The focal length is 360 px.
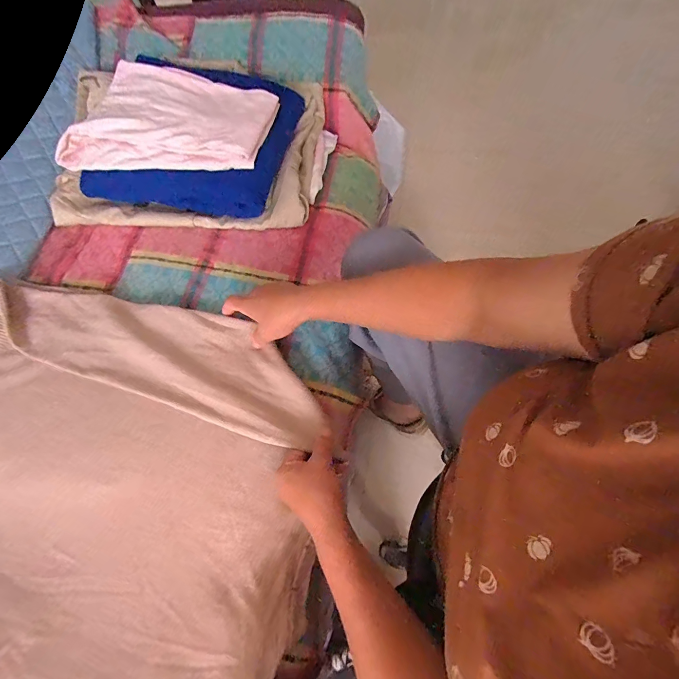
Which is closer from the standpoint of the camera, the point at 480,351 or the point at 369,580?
the point at 369,580

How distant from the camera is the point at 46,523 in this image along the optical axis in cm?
43.2

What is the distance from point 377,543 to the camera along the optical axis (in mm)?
716

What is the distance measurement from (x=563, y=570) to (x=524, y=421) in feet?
0.295

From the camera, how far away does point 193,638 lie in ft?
1.261

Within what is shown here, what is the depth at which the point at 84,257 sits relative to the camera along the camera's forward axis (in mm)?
612

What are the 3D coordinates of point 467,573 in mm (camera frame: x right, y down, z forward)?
(94, 172, 262)

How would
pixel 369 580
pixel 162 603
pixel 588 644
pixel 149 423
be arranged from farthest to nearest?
pixel 149 423 → pixel 162 603 → pixel 369 580 → pixel 588 644

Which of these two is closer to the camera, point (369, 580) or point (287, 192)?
point (369, 580)

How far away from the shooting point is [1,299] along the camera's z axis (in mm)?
545

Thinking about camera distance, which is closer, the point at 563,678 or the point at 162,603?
the point at 563,678

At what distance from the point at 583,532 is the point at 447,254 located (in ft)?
3.446

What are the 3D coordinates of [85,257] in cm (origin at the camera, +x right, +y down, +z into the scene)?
(-43.7, -14.0, 61.2)

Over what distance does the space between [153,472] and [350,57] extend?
811mm

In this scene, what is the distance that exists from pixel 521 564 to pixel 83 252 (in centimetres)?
74.3

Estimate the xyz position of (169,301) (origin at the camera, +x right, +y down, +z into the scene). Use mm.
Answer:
(-267, -59, 556)

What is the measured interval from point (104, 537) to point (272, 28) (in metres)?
0.861

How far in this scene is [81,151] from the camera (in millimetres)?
583

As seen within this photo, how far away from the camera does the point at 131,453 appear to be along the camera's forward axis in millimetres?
460

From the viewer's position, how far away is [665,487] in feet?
0.562

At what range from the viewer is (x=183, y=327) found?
51.7 centimetres

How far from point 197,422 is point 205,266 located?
26.0cm

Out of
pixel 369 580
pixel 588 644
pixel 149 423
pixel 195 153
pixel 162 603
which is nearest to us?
pixel 588 644
